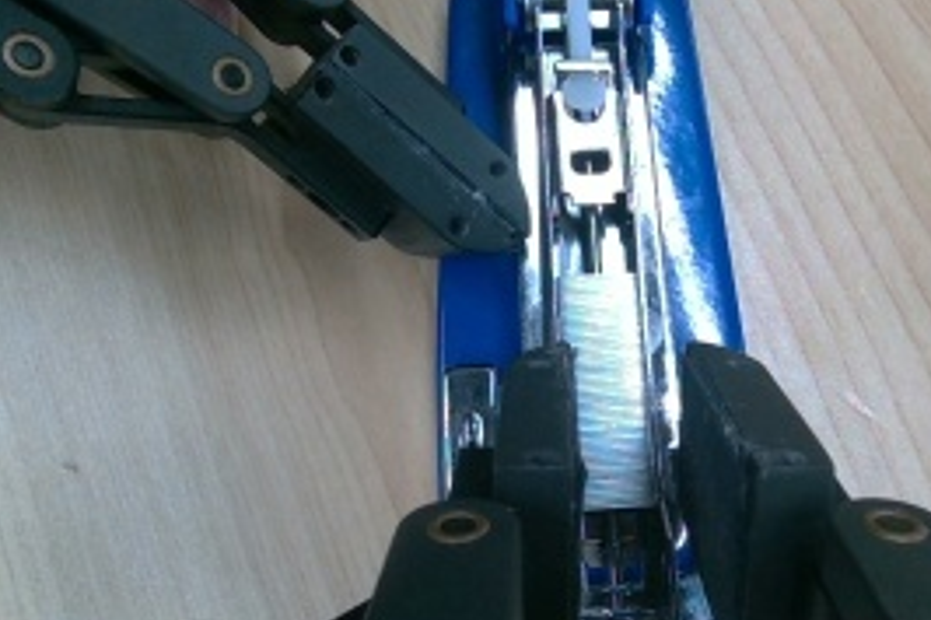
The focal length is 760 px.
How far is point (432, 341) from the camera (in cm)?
14.9
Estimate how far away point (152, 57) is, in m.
0.09
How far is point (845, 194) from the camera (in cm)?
15.8
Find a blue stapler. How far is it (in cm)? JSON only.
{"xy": [572, 61], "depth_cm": 12.7}
